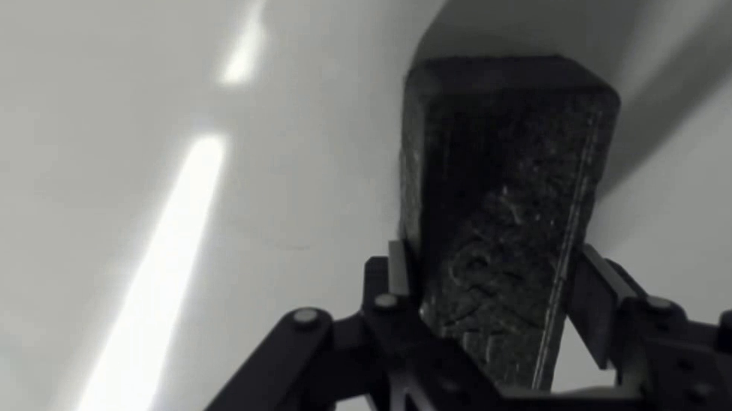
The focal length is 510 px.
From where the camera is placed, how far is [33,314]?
0.200 meters

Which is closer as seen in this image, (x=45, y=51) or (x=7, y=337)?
(x=45, y=51)

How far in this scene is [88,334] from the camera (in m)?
0.208

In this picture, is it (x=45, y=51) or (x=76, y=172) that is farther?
(x=76, y=172)

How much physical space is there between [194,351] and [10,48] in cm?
13.0

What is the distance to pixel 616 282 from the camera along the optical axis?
13.4cm

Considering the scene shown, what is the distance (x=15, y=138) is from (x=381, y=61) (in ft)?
0.360

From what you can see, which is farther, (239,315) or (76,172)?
(239,315)

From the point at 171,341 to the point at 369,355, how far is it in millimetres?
125

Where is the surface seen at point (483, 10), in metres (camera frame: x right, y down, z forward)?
(0.033, -0.054, 0.141)

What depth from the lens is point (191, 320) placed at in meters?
0.206

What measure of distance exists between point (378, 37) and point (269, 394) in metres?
0.097

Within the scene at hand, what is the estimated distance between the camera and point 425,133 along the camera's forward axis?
125mm

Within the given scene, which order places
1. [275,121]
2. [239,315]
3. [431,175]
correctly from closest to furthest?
1. [431,175]
2. [275,121]
3. [239,315]

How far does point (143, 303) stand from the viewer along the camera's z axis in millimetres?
198

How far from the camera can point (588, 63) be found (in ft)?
0.502

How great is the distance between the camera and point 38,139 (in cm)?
15.6

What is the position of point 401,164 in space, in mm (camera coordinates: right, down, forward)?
(11, -13, 164)

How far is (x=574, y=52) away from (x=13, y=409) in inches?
10.73

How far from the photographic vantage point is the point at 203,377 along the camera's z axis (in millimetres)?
229

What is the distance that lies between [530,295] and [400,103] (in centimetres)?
6.9

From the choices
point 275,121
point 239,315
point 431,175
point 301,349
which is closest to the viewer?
point 301,349

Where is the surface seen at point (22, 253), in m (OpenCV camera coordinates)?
(-0.118, 0.017, 0.182)
